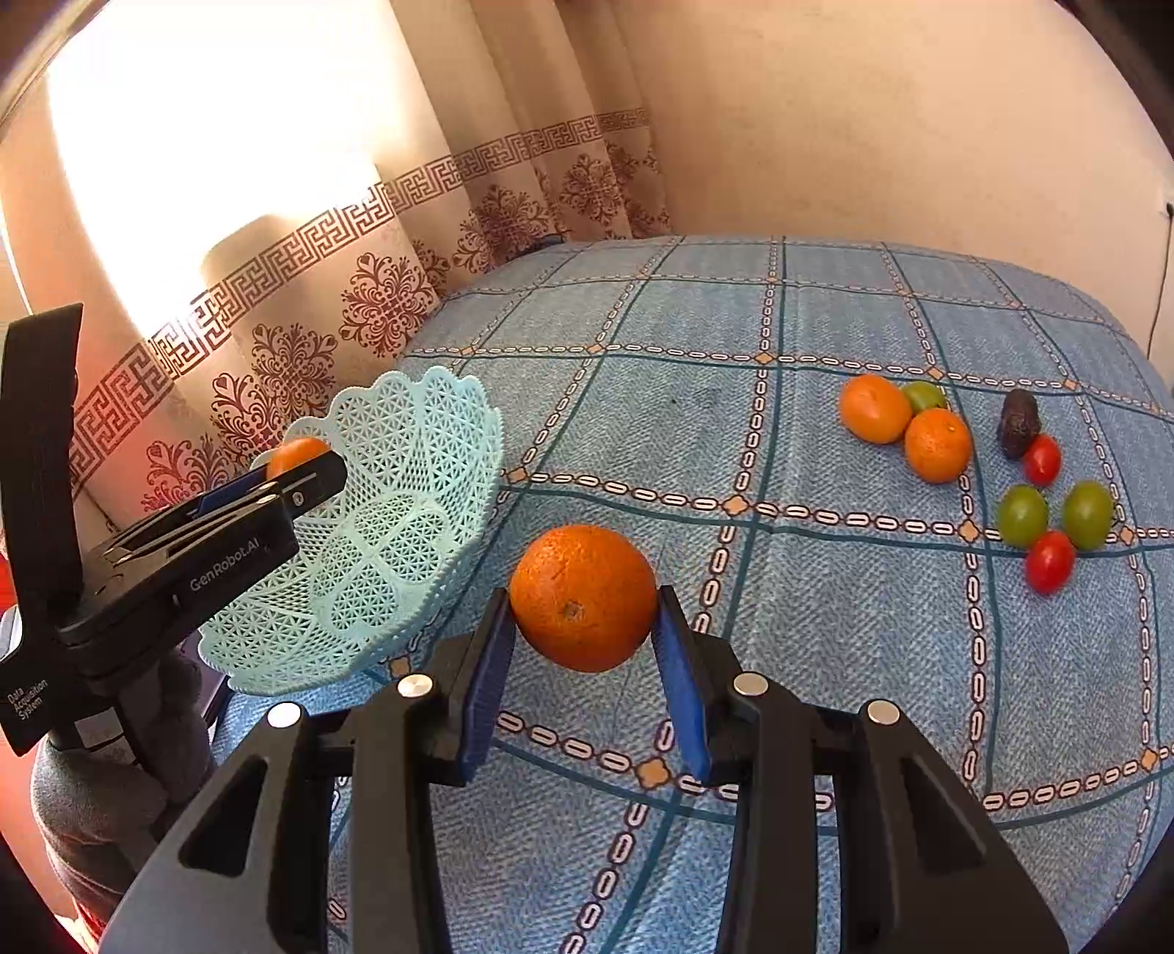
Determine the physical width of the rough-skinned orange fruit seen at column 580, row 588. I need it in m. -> 0.037
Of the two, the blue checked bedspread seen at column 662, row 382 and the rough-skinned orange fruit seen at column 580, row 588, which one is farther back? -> blue checked bedspread
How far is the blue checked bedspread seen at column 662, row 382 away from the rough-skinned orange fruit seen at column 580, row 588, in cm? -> 21.6
